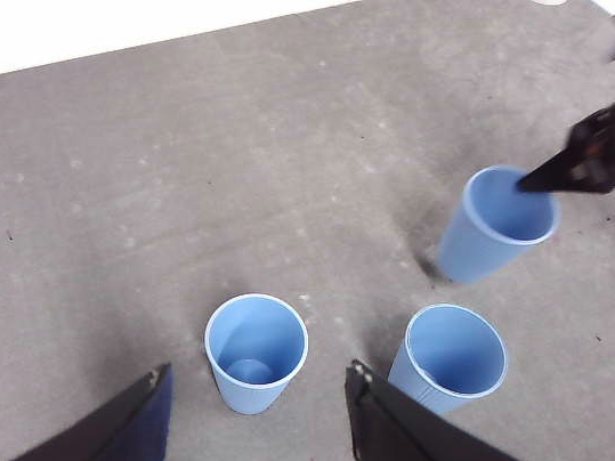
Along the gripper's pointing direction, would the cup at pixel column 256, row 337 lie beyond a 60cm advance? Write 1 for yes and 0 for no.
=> 0
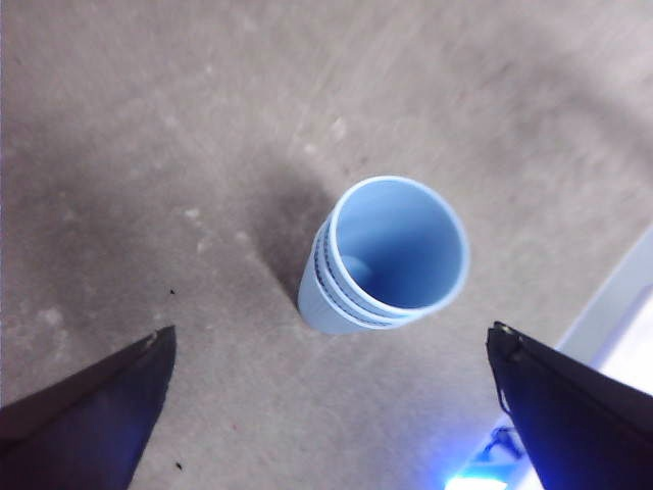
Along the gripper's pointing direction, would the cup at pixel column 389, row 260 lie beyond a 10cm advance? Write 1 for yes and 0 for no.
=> 1
